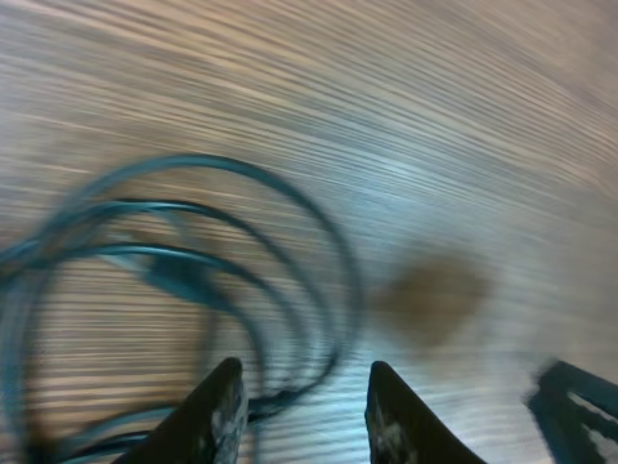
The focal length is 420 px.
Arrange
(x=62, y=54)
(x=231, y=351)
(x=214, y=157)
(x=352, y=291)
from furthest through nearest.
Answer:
(x=352, y=291), (x=231, y=351), (x=214, y=157), (x=62, y=54)

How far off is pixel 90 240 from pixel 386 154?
0.431 feet

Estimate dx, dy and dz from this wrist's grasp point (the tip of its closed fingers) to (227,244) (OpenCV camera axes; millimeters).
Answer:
(-33, -29, 78)

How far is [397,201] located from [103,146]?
0.435ft

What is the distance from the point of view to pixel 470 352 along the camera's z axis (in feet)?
0.88

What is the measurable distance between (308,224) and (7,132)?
4.51 inches

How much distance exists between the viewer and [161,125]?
0.15 meters

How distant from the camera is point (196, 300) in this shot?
0.570 ft

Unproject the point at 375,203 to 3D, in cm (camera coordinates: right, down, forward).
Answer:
(3.2, -1.4, 20.2)

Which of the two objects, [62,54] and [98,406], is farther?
[98,406]

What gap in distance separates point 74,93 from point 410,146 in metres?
0.14

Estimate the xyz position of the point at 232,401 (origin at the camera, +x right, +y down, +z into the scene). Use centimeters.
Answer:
(-1.5, 3.3, 8.2)

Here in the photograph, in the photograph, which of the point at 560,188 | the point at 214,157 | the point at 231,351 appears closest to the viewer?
the point at 214,157

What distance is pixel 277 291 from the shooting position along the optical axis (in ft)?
0.62

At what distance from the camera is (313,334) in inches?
8.11

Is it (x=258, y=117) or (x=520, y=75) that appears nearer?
(x=258, y=117)

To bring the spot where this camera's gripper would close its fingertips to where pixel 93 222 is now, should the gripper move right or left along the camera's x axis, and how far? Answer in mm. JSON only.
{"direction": "left", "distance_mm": 76}

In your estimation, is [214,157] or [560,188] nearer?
[214,157]

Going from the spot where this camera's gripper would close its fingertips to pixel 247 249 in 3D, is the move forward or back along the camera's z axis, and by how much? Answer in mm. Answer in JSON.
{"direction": "forward", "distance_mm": 83}

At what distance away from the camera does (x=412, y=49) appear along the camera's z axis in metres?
0.19

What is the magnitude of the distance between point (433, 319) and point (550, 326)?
0.401ft

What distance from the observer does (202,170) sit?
6.35 inches

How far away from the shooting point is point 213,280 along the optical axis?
17.5cm

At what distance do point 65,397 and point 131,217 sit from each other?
7.5 cm

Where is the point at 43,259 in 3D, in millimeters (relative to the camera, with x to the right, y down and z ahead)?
(-92, 10, 144)

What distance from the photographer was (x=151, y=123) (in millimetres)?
149

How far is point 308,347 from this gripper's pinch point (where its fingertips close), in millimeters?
114
